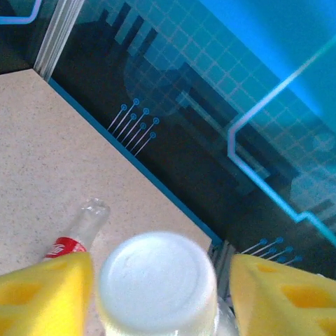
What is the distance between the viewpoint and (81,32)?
685mm

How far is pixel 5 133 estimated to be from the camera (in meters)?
0.569

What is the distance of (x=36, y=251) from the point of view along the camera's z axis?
46.8 cm

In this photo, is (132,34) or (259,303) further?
(132,34)

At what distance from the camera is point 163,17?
1.971 ft

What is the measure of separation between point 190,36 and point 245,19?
117 mm

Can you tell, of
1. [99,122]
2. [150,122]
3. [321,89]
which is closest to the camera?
[321,89]

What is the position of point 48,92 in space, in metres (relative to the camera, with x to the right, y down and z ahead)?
(-0.326, -0.205, 0.727)

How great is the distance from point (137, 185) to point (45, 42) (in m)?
0.448

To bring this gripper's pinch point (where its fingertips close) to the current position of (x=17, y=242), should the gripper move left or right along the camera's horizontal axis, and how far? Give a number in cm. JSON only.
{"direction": "left", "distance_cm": 25.7}

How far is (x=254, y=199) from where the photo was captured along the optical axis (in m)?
0.721

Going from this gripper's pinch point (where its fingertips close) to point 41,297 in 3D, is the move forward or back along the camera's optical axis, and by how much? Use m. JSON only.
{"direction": "back", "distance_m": 0.031}

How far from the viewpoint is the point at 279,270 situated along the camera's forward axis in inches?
3.02

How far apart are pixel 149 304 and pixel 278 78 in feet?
1.950

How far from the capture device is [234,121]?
0.648 meters

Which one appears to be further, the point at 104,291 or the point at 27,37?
the point at 27,37

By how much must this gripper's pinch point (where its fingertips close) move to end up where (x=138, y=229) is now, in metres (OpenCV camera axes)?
(-0.066, 0.109, 0.545)

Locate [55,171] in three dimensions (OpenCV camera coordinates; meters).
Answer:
(-0.250, 0.007, 0.590)

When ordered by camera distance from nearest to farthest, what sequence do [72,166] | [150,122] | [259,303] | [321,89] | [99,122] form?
[259,303] < [321,89] < [72,166] < [150,122] < [99,122]

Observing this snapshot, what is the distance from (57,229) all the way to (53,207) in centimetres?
4.8

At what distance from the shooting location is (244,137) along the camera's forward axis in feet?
2.156

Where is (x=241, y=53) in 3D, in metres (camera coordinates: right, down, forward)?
(0.154, -0.241, 0.578)

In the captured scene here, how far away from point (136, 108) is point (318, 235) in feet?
1.877

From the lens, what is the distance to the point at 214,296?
83 mm

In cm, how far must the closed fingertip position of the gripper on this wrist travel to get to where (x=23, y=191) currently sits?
51.0

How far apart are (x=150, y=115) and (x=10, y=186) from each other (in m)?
0.377
